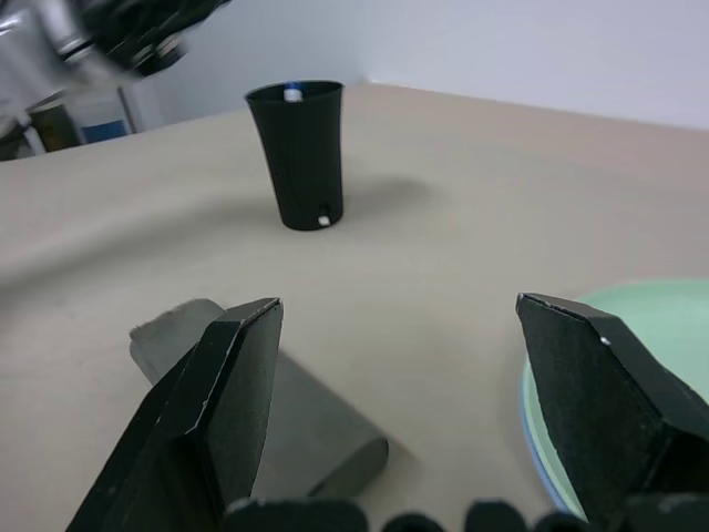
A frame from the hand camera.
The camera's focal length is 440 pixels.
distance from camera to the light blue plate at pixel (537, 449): 17.5 cm
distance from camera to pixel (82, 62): 26.5 cm
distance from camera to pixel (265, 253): 33.9 cm
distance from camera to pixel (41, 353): 26.1 cm
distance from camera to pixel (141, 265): 33.9 cm
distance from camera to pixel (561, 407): 8.1 cm
